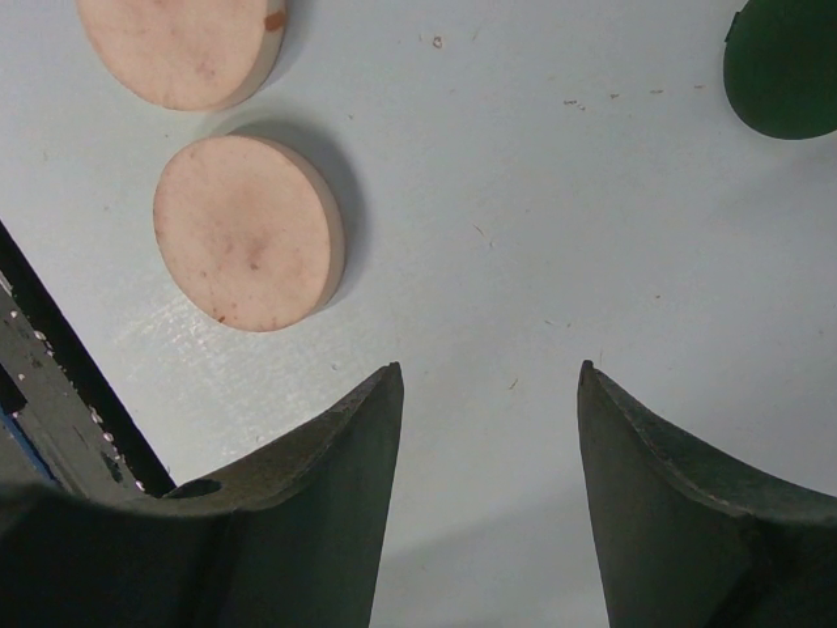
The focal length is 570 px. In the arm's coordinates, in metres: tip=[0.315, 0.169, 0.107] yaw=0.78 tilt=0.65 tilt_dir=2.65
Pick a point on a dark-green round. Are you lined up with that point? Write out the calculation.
Dark-green round: at (814, 49)
Spot straight below the gripper: (537, 294)
Gap right in the image ≈ 0.089 m
Gap up in the image ≈ 0.090 m
Image right, in the arm's axes = (cos(yaw), sin(yaw)) = (cos(0.78), sin(0.78)) = (0.711, 0.703)
Image up, in the arm's axes = (-sin(yaw), cos(yaw)) = (-0.703, 0.711)
Move = gap right · image right + gap up · image up = 0.089 · (0.711, 0.703) + 0.090 · (-0.703, 0.711) = (0.000, 0.127) m
New position = tip + move = (0.315, 0.169) + (0.000, 0.127) = (0.315, 0.296) m
Length of the move = √(0.000² + 0.127²) = 0.127 m
Lined up (within 0.02 m)? 0.127 ≥ 0.02, so no
